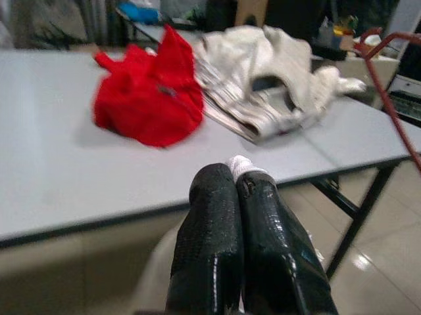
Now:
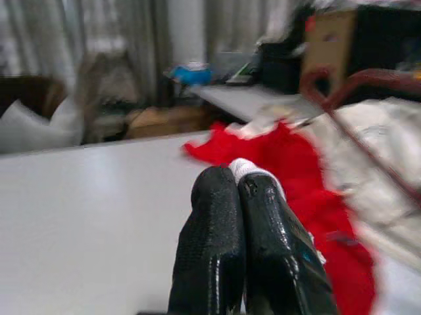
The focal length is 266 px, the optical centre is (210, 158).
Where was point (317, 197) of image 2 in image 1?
[180, 83]
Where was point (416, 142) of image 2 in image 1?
[271, 55]
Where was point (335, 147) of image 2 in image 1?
[214, 57]
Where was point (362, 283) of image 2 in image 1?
[178, 123]
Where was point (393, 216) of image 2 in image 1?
[237, 103]
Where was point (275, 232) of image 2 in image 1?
on the gripper
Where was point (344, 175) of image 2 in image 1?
[214, 77]
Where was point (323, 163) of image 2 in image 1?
[199, 66]
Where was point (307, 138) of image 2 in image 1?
[190, 44]
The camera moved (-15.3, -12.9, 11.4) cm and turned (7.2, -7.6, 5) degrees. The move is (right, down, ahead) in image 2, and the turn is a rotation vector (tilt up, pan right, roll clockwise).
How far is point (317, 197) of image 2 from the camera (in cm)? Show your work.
In image 1: (180, 83)
Lens distortion: small
Corrected for the turn = (180, 83) rotated by (-7.2, 7.6, -5) degrees = (211, 120)
Shift in x = 211 - 317 = -106 px
Pixels from centre = 211 - 210 = 1 px
Depth = (focal length * move right - pixels from centre * move ahead) / shift = (266 * (-15.3) - 1 * 11.4) / (-106) = (-4069.8 - 11.4) / (-106) = -4081.2 / (-106) = 38.5 cm
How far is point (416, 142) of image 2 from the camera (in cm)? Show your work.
In image 1: (271, 55)
Lens distortion: small
Corrected for the turn = (271, 55) rotated by (-7.2, 7.6, -5) degrees = (298, 82)
Shift in x = 298 - 416 = -118 px
Pixels from centre = 298 - 210 = 88 px
Depth = (focal length * move right - pixels from centre * move ahead) / shift = (266 * (-15.3) - 88 * 11.4) / (-118) = (-4069.8 - 1003.2) / (-118) = -5073 / (-118) = 43.0 cm
